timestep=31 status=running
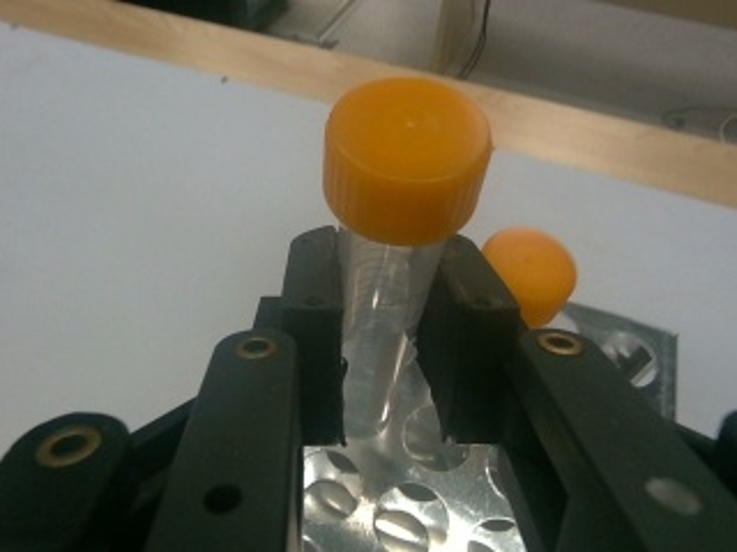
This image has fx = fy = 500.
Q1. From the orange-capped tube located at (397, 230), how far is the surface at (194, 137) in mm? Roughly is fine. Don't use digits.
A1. three hundred four millimetres

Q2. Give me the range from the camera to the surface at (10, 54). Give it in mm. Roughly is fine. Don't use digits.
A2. three hundred seventy-four millimetres

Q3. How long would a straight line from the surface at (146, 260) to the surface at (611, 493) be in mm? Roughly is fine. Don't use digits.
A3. two hundred fifty-seven millimetres

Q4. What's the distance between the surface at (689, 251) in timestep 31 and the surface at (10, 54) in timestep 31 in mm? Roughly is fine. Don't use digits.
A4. four hundred ninety-four millimetres

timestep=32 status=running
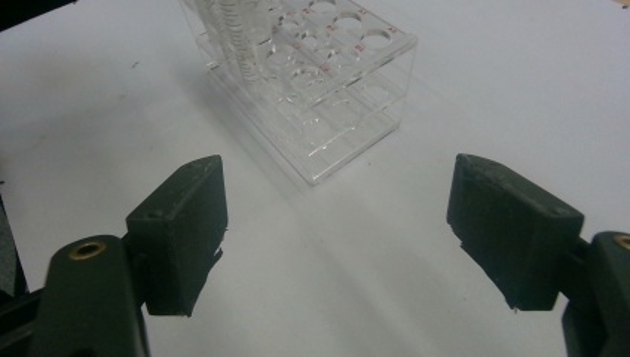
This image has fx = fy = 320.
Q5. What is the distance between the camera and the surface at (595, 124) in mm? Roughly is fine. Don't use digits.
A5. two hundred twenty-two millimetres

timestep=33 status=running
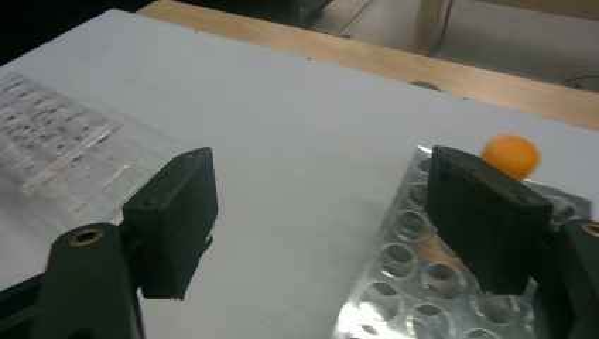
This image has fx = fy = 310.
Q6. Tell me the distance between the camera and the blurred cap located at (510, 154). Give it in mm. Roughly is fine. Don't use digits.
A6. one hundred thirty-one millimetres

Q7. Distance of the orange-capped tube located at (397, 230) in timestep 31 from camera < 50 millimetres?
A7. no

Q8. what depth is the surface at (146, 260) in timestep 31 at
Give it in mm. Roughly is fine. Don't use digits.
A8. two hundred sixty-two millimetres

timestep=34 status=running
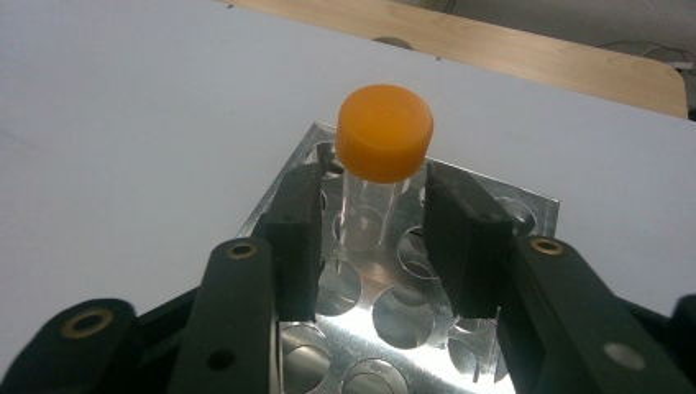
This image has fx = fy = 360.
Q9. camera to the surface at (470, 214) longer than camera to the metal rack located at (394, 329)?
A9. no

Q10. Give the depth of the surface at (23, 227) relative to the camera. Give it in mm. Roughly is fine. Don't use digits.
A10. two hundred nine millimetres

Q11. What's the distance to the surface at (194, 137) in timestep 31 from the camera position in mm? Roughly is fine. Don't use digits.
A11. three hundred twenty-six millimetres

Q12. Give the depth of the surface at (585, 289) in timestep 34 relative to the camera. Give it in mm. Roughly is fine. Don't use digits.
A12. sixty-one millimetres

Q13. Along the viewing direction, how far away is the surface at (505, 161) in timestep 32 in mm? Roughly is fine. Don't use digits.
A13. two hundred twelve millimetres

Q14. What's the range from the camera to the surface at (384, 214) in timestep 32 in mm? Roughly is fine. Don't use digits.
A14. one hundred ninety-eight millimetres

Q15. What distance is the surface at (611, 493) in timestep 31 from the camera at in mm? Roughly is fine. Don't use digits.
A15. fifty millimetres

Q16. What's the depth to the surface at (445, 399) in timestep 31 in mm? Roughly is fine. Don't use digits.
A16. eighty-four millimetres

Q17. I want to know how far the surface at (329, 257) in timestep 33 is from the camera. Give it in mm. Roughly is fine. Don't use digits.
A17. two hundred forty millimetres

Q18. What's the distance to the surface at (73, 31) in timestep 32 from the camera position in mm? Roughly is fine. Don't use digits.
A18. three hundred twenty-five millimetres

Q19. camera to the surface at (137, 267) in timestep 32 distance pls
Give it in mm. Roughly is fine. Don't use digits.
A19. seventy millimetres

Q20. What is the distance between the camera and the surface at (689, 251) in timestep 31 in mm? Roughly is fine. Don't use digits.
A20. two hundred ninety millimetres

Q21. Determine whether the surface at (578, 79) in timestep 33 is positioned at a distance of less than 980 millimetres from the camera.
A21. no

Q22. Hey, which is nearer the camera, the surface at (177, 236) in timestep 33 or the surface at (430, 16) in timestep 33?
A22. the surface at (177, 236) in timestep 33

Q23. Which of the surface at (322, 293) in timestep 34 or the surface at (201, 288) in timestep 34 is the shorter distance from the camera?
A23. the surface at (201, 288) in timestep 34

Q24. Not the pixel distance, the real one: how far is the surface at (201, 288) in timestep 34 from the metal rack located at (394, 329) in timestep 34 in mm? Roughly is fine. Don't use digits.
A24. sixty-five millimetres

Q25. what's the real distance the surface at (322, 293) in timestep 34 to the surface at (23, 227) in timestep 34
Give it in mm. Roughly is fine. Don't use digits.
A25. two hundred six millimetres

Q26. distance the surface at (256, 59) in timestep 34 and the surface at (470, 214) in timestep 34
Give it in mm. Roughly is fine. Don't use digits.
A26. two hundred sixty-five millimetres

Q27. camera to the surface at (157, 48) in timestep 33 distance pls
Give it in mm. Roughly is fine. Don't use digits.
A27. four hundred fifty-four millimetres

